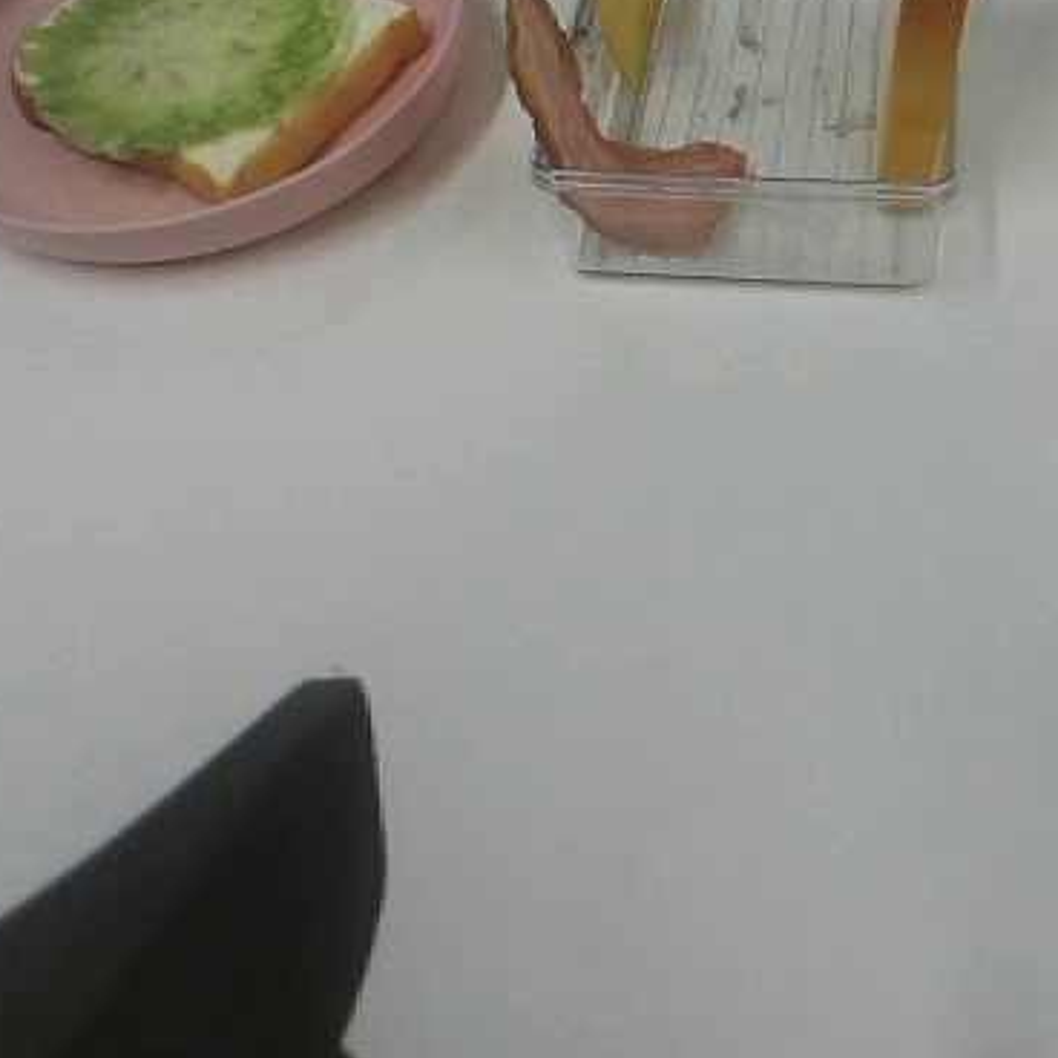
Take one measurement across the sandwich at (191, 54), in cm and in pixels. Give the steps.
True span: about 12.3 cm
Edges: (63, 5), (356, 117)
Span in pixels = sqrt((356 - 63)^2 + (117 - 5)^2) = 314 px
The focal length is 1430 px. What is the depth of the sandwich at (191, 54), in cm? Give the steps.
Distance = focal length * true span / span in pixels = 1430 * 12.3 / 314 = 56.0 cm
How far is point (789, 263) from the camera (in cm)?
46.9
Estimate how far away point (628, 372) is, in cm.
45.4
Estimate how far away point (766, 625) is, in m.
0.393
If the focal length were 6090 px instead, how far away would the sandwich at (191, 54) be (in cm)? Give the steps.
Distance = focal length * true span / span in pixels = 6090 * 12.3 / 314 = 238.6 cm
